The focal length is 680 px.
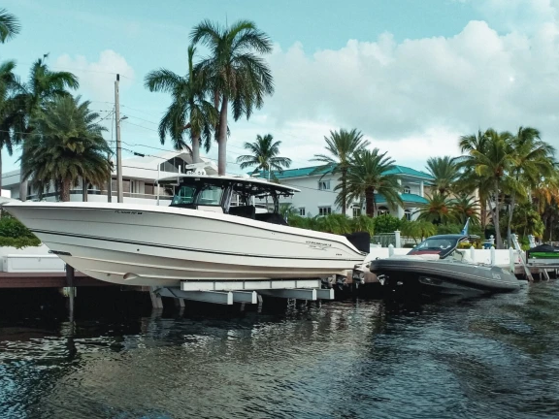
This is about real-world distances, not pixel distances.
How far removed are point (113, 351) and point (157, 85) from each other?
21849mm

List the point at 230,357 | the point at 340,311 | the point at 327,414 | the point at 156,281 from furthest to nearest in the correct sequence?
the point at 340,311, the point at 156,281, the point at 230,357, the point at 327,414

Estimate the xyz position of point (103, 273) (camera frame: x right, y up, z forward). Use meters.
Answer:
(-4.01, -1.48, 15.16)

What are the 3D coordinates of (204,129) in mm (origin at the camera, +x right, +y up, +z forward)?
(-3571, 3797, 32054)

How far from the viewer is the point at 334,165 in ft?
150

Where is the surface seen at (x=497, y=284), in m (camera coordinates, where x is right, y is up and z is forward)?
(7.82, -2.73, 25.78)

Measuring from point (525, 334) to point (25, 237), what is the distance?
662 inches

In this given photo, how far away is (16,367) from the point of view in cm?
1045

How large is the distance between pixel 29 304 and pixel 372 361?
10339 millimetres

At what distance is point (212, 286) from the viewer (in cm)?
1620

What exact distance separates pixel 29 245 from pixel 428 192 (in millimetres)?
43467

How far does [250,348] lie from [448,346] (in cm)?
389

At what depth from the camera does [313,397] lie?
941cm

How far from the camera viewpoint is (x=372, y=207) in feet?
138

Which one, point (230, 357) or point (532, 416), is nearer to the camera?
point (532, 416)

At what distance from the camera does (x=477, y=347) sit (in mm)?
13735

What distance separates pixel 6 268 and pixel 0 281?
3632 millimetres

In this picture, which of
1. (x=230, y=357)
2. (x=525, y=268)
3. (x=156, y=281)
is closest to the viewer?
(x=230, y=357)

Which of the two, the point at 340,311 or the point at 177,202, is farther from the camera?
the point at 340,311

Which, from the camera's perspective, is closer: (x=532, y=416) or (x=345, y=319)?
(x=532, y=416)

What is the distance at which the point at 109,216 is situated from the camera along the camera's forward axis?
1402 cm

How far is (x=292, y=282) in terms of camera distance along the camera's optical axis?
1822cm

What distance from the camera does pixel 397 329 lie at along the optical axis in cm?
1628
